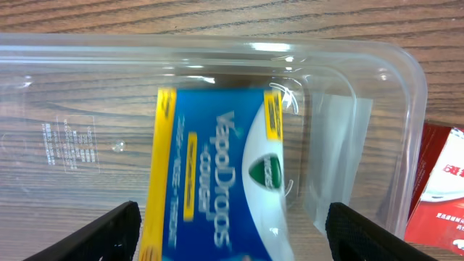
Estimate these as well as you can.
Prompt: pointing at the red box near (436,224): required horizontal and vertical move
Response: 0.149m right, 0.061m down

Prompt: how far ahead of the gripper tips is the red box along its axis
Response: 0.054m

